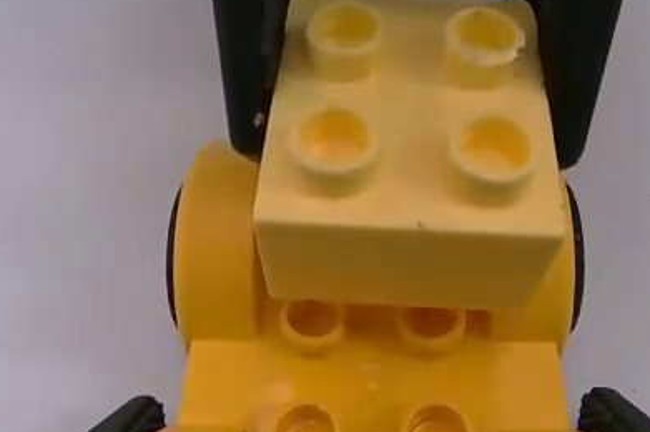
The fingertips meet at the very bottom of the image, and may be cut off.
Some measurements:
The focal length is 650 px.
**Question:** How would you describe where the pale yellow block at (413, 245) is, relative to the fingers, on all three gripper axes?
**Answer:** Right by 0.2 inches, up by 1.5 inches, back by 0.4 inches.

